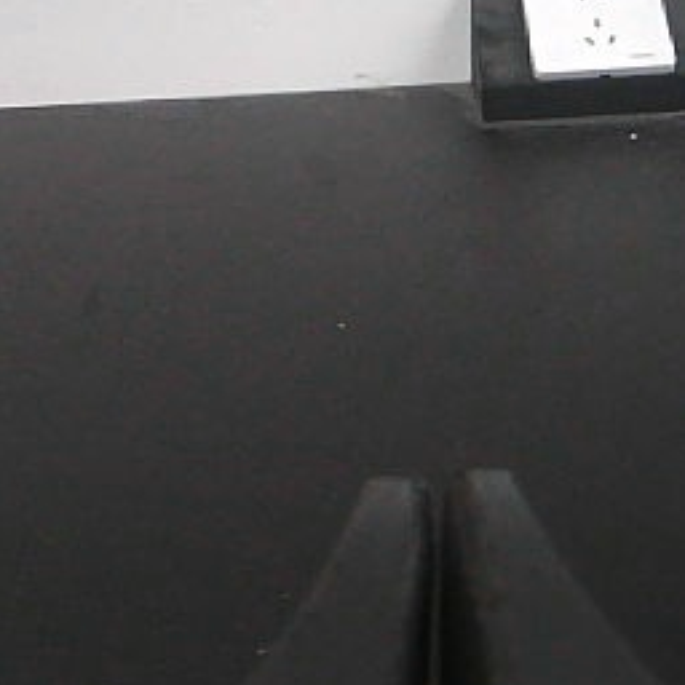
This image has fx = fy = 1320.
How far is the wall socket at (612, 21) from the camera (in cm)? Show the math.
Real size ≈ 8.3 cm
Edges: (527, 26), (664, 18)
Apparent size = sqrt((664 - 527)^2 + (26 - 18)^2) = 137 px
Distance = focal length * real size / apparent size = 1320 * 8.3 / 137 = 80.0 cm
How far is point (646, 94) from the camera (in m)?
0.788
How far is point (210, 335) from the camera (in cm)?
53.2
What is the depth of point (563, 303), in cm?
54.9
